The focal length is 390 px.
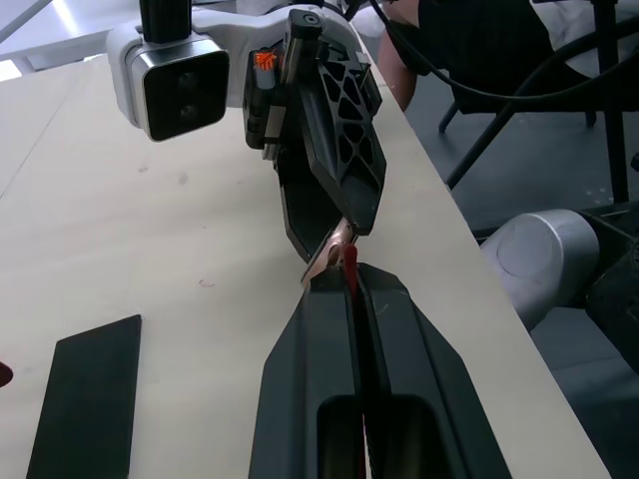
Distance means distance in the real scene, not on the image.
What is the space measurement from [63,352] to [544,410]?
0.259 metres

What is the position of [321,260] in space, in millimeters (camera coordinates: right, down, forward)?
(2, 7, 127)

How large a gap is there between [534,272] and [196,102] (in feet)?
1.173

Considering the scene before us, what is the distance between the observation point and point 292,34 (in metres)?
0.137

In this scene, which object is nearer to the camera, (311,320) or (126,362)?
(311,320)

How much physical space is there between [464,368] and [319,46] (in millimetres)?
123

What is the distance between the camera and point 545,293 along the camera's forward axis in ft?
1.226

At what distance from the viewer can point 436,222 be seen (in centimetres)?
25.3

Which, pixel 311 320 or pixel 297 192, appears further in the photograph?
pixel 297 192

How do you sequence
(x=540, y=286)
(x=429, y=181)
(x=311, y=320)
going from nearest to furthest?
1. (x=311, y=320)
2. (x=429, y=181)
3. (x=540, y=286)

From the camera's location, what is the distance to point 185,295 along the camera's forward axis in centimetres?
24.8

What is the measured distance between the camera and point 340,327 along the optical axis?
0.069 metres

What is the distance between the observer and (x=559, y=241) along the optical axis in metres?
0.364

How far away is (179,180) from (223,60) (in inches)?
8.25

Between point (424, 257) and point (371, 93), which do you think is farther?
point (424, 257)

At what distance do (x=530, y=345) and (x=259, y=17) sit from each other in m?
0.196

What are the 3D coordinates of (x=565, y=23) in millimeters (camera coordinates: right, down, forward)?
(463, -400, 705)

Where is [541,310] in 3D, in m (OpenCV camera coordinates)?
(0.225, 0.070, 0.382)

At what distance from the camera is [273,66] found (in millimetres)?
159

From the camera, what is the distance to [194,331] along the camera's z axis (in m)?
0.228

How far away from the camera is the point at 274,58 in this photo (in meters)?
0.161

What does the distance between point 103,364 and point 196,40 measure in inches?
7.10

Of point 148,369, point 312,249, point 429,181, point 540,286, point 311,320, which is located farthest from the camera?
point 540,286
